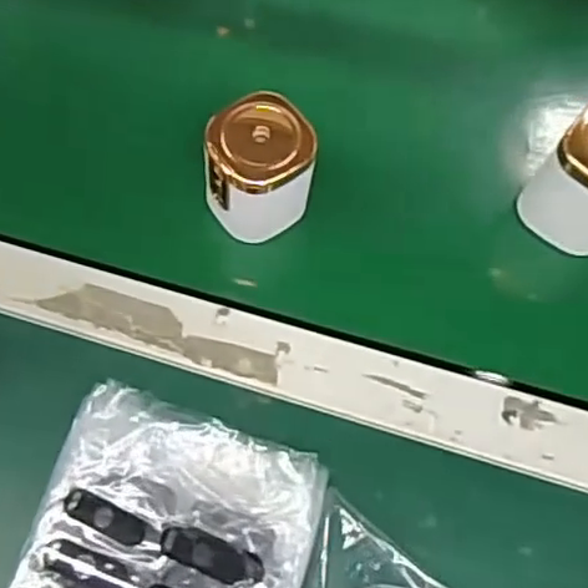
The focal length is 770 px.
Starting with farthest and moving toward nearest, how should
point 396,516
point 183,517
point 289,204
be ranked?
point 289,204, point 396,516, point 183,517

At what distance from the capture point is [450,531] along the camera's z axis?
1.352 feet

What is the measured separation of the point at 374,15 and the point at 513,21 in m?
0.109

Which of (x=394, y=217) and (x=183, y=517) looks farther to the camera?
(x=394, y=217)

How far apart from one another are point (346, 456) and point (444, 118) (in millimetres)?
353

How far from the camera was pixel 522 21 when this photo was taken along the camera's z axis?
625mm

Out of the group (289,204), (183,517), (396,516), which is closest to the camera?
(183,517)

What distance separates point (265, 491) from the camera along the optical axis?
1.262 ft

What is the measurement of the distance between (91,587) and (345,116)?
0.452m

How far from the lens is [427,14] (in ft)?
2.089

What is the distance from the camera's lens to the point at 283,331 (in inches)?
17.22

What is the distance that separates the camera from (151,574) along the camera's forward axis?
35.3 cm

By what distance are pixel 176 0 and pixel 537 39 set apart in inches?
11.56

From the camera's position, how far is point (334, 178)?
68.5 centimetres

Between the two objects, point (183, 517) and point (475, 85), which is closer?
point (183, 517)

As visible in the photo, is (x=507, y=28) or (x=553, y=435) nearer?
(x=553, y=435)

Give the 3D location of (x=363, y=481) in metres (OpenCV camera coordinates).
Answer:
(0.034, 0.096, 0.419)

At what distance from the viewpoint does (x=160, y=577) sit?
0.354m

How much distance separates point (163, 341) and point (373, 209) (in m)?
0.314

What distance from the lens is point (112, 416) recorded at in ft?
1.241

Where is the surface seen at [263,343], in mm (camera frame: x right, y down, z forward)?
(-18, 27, 434)

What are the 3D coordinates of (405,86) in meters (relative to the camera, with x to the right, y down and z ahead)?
(0.094, -0.178, 0.660)

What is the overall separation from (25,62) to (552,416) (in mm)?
612
